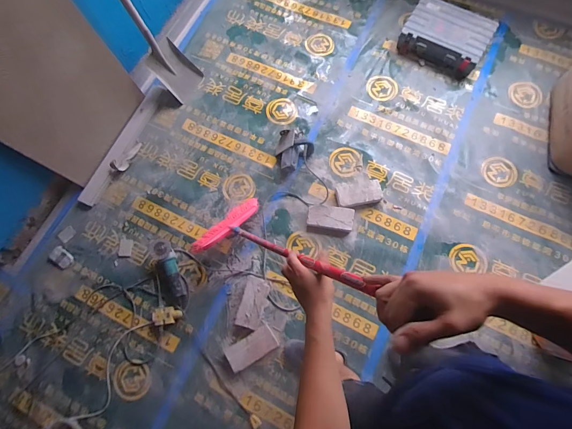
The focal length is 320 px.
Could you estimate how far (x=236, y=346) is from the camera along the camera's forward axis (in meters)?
1.345

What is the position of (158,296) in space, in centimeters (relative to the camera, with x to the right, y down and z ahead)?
(-58.6, 37.5, 145.1)

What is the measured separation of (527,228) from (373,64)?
114.0cm

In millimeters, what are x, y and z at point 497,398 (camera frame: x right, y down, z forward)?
(207, 180, 309)

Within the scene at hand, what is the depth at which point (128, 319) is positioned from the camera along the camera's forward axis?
1.419m

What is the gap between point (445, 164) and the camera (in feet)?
5.216

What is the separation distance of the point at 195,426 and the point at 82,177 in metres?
1.336

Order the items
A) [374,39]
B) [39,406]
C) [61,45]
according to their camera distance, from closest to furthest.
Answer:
[39,406], [61,45], [374,39]

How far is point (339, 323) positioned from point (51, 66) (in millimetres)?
1842

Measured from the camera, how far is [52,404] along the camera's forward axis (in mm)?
1284

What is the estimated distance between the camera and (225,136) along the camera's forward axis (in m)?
1.681

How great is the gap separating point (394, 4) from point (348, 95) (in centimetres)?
76.3

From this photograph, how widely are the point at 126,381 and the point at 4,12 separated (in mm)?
1611

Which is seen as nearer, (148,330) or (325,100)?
(148,330)

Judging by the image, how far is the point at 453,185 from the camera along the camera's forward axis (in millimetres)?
1551

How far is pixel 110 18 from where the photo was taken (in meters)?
1.397

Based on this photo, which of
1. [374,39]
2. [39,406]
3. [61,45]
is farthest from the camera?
[374,39]

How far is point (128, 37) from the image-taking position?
4.920ft

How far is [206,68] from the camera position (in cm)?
177.5

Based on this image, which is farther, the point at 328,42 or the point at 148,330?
the point at 328,42

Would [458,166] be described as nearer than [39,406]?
No

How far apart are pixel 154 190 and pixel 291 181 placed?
696 mm

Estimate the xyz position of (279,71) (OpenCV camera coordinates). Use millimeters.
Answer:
(-39, -805, 1776)
